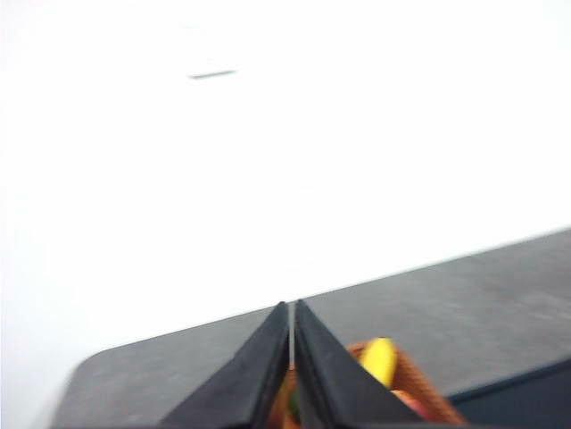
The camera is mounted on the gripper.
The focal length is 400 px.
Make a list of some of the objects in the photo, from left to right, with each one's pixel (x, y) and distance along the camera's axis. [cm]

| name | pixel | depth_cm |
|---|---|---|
| green toy vegetable | [293, 406] | 50.7 |
| yellow plastic banana | [379, 357] | 52.5 |
| orange box | [408, 377] | 50.9 |

